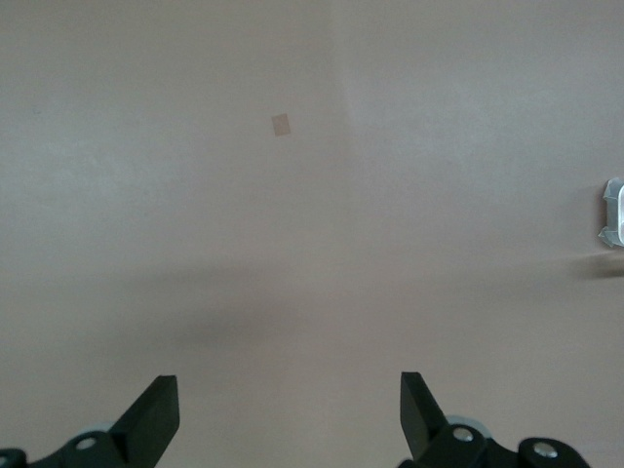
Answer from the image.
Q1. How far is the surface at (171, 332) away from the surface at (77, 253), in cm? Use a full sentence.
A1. The distance from the surface at (171, 332) to the surface at (77, 253) is 19.3 cm.

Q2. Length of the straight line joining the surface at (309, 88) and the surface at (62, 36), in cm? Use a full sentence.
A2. The 3D distance between the surface at (309, 88) and the surface at (62, 36) comes to 37.2 cm.

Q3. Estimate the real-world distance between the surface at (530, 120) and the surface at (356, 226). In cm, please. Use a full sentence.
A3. The Euclidean distance from the surface at (530, 120) to the surface at (356, 226) measures 30.1 cm.

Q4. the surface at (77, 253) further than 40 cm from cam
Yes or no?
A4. yes

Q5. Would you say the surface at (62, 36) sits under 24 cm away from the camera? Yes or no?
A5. no

